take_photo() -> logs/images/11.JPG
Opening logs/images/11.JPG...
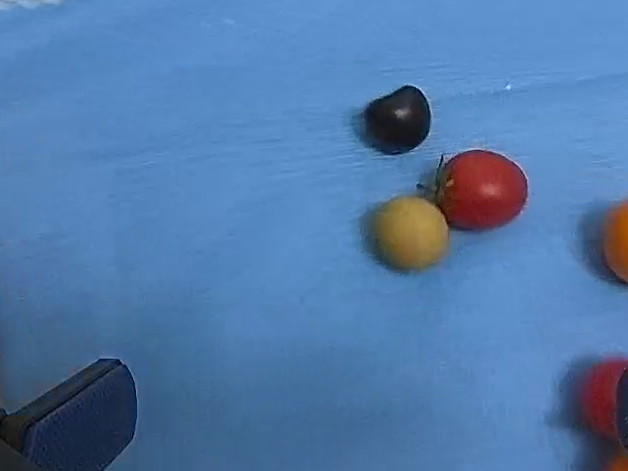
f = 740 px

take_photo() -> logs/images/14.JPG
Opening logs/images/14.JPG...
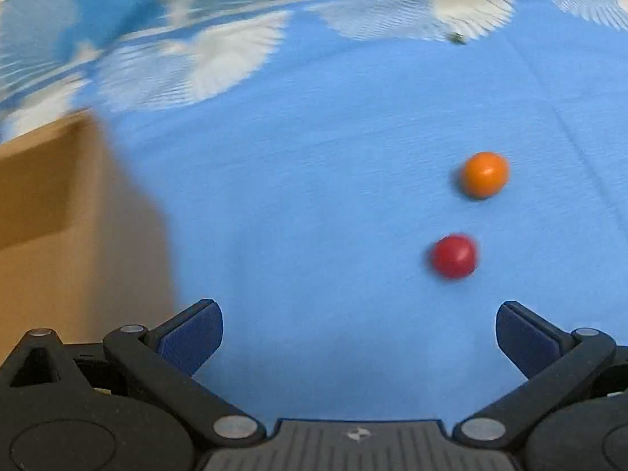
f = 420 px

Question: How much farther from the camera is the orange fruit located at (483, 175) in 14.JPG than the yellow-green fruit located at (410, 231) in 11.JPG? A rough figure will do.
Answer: 45 mm

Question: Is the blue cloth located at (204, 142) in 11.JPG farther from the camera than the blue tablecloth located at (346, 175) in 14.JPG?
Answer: no

